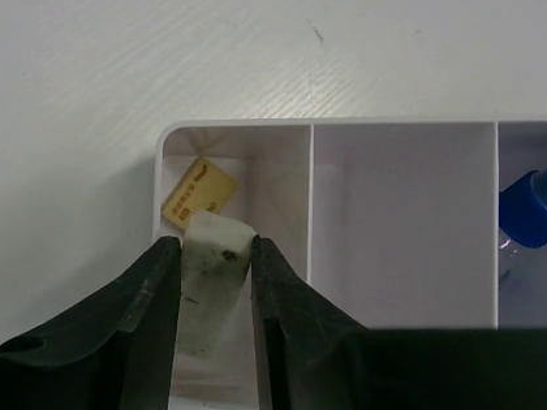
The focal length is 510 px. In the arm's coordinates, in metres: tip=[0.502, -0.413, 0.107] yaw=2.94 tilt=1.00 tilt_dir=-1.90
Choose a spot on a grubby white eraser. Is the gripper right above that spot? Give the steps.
Grubby white eraser: pixel (218, 242)
Where the gripper would land: (214, 247)
Gap right in the image ~ 0.001 m
Gap up in the image ~ 0.001 m
Image right, in the arm's axes = (cos(yaw), sin(yaw)) = (cos(2.94), sin(2.94)) = (-0.980, 0.200)
Image up, in the arm's axes = (-sin(yaw), cos(yaw)) = (-0.200, -0.980)
Move = gap right * image right + gap up * image up = 0.001 * (-0.980, 0.200) + 0.001 * (-0.200, -0.980) = (-0.001, -0.001) m
New position = tip + move = (0.502, -0.413) + (-0.001, -0.001) = (0.501, -0.414) m
Distance to move = sqrt((-0.001)**2 + (-0.001)**2) = 0.001 m
Lined up (within 0.02 m)? 0.001 < 0.02, so yes
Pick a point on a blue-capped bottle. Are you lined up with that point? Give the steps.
Blue-capped bottle: pixel (545, 203)
Where the gripper would land: (214, 247)
Gap right in the image ~ 0.107 m
Gap up in the image ~ 0.013 m
Image right, in the arm's axes = (cos(yaw), sin(yaw)) = (cos(2.94), sin(2.94)) = (-0.980, 0.200)
Image up, in the arm's axes = (-sin(yaw), cos(yaw)) = (-0.200, -0.980)
Move = gap right * image right + gap up * image up = 0.107 * (-0.980, 0.200) + 0.013 * (-0.200, -0.980) = (-0.107, 0.009) m
New position = tip + move = (0.502, -0.413) + (-0.107, 0.009) = (0.395, -0.404) m
Distance to move = sqrt((-0.107)**2 + 0.009**2) = 0.107 m
Lined up (within 0.02 m)? 0.107 >= 0.02, so no
